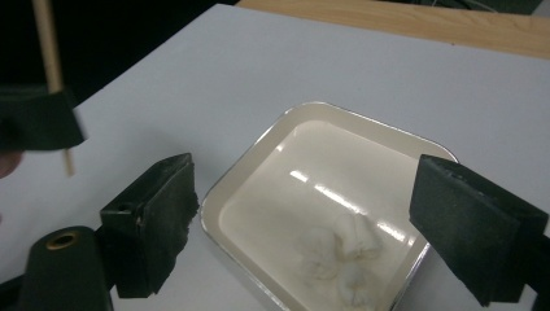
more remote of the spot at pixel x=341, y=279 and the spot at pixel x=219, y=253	The spot at pixel x=219, y=253.
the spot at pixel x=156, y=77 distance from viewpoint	409 mm.
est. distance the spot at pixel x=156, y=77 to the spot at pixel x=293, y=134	256 mm.
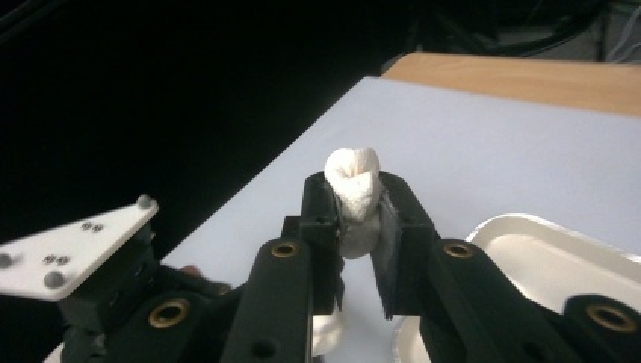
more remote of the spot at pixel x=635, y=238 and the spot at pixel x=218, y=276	The spot at pixel x=218, y=276.
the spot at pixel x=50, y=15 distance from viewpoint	790 mm.
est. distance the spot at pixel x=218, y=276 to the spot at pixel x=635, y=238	387 mm.
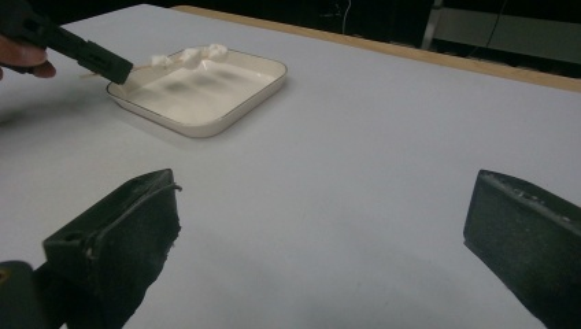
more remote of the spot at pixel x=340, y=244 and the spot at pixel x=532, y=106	The spot at pixel x=532, y=106.
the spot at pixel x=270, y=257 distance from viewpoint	177 mm.
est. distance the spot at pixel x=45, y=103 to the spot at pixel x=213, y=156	216 mm.
